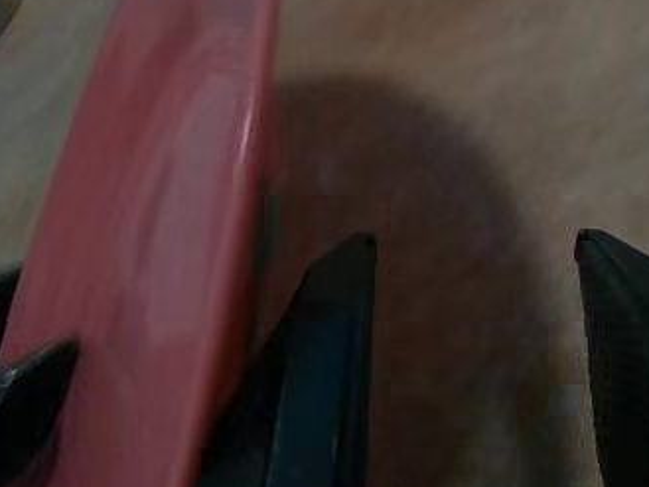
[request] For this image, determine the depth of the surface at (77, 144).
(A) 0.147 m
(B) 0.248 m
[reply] (B) 0.248 m
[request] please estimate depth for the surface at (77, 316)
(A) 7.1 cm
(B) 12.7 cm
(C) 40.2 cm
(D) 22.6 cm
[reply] (D) 22.6 cm
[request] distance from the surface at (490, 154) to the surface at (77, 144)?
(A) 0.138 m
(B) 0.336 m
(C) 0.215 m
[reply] (A) 0.138 m
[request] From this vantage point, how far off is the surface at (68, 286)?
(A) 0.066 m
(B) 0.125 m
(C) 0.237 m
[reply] (C) 0.237 m
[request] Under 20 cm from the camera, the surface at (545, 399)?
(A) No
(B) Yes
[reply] (B) Yes
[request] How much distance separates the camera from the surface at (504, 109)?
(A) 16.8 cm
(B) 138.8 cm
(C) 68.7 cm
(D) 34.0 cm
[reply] (A) 16.8 cm
